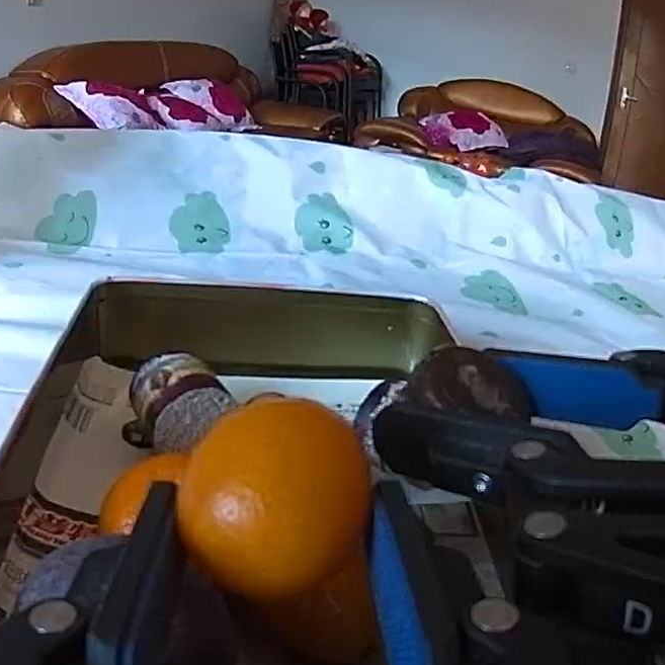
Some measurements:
estimated width of the small orange fruit at (x=274, y=498)	3.5 cm
the small orange fruit at (x=274, y=498) depth (from camera)	10.2 cm
